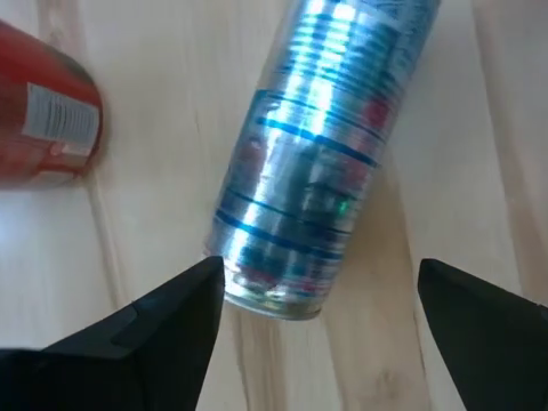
the 3d offset from hand to the blue canned beverage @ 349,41 in hand frame
I need it in inches.

right by 0.3, up by 2.6, forward by 1.1

Which way is the can @ 13,103 from the hand, and how far along each of the hand's axes (inches)?

left by 3.9, up by 1.9, forward by 1.0

